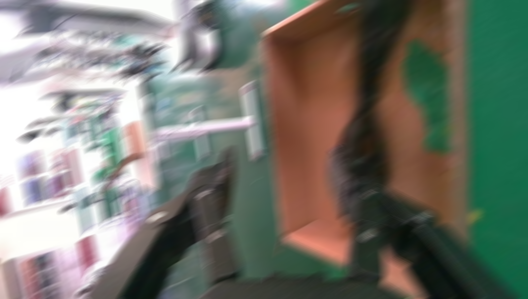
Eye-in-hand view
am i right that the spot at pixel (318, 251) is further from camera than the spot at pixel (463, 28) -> Yes.
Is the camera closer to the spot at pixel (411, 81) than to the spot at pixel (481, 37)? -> No.
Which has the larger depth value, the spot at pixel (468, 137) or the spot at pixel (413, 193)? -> The spot at pixel (413, 193) is deeper.
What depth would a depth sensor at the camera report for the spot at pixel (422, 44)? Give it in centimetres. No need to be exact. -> Roughly 21 cm from the viewpoint.
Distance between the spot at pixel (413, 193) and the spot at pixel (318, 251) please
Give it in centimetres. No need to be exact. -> Somewhere around 11 cm.
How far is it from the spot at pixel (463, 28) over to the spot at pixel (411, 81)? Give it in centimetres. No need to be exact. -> About 5 cm apart.
